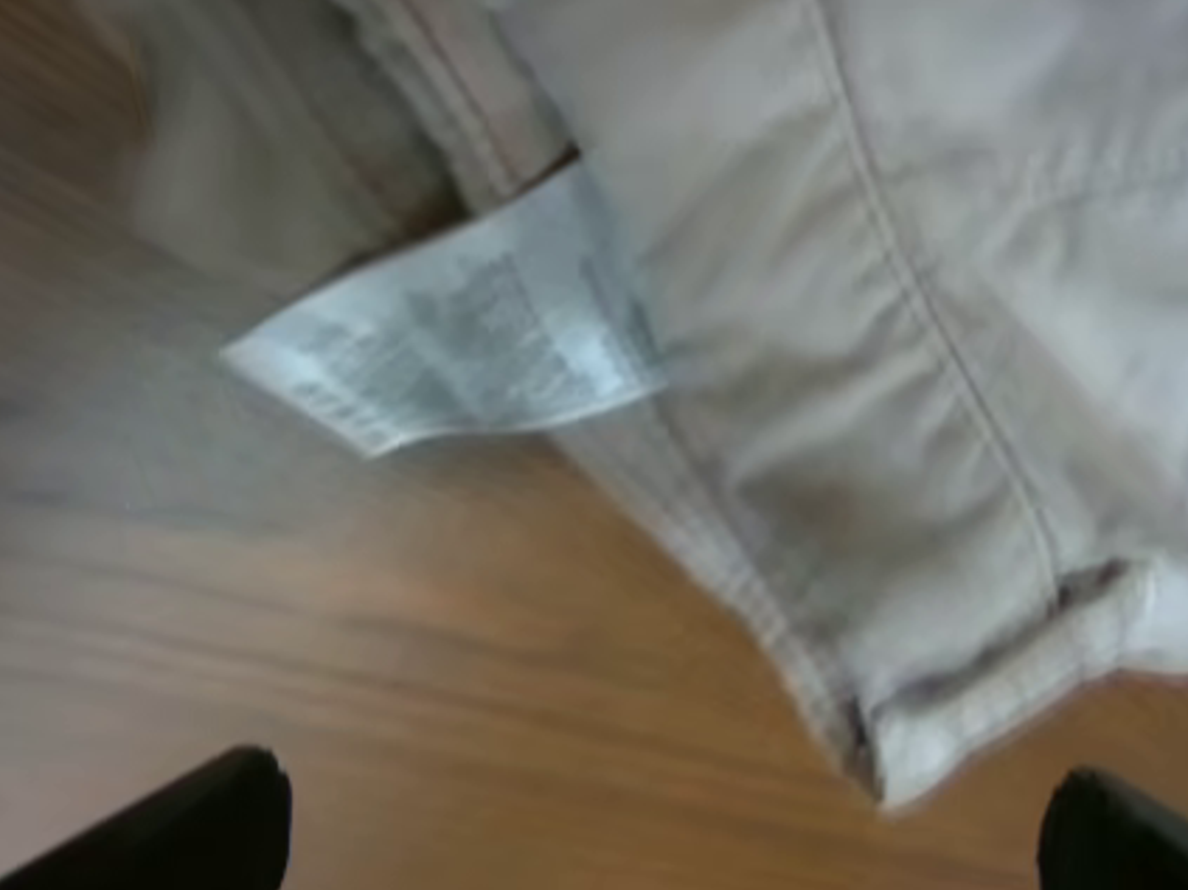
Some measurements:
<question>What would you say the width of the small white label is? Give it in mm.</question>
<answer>37 mm</answer>
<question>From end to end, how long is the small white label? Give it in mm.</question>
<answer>63 mm</answer>
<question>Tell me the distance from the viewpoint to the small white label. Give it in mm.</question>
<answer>162 mm</answer>
